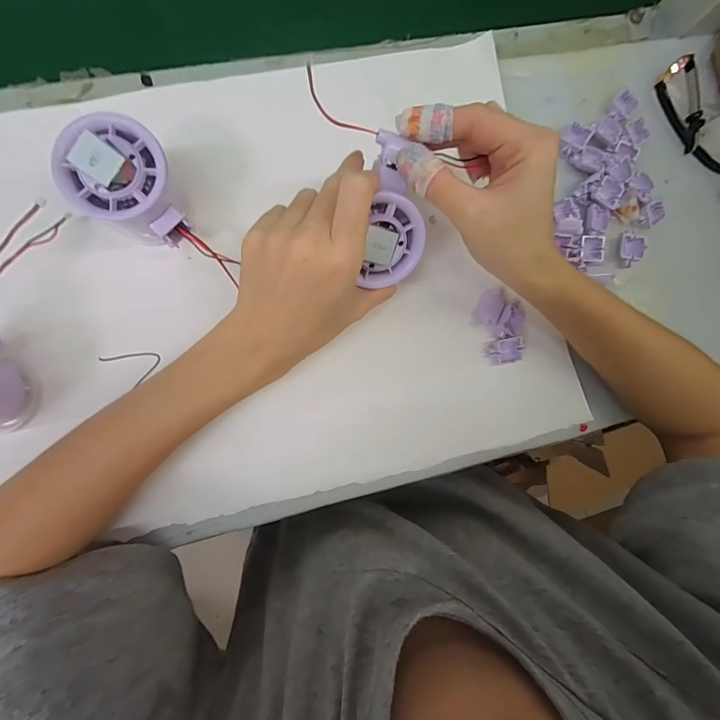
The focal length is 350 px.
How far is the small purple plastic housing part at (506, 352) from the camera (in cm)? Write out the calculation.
Edges: (483, 353), (524, 348)
Actual span ≈ 3.1 cm
Span in pixels = √((524 − 483)² + (353 − 348)²) = 41 px
Depth = focal length × actual span ÷ span in pixels = 350 × 3.1 ÷ 41 = 26.5 cm
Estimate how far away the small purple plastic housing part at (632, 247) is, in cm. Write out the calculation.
Edges: (628, 232), (628, 267)
Actual span ≈ 2.9 cm
Span in pixels = 267 − 232 = 35 px
Depth = focal length × actual span ÷ span in pixels = 350 × 2.9 ÷ 35 = 29.0 cm
